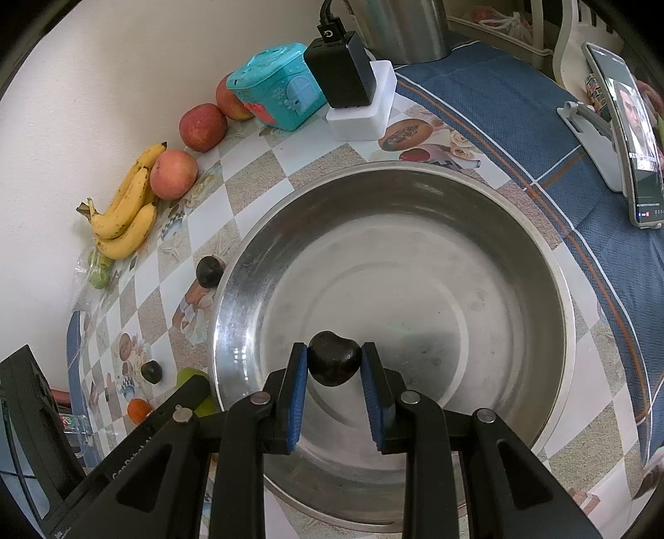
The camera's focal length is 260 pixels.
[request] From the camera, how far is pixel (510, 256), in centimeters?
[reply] 12.5 cm
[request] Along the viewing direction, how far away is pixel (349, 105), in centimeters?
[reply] 18.1 cm
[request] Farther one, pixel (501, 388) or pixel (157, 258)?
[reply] pixel (157, 258)
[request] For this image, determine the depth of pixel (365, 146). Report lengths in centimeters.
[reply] 20.4 cm
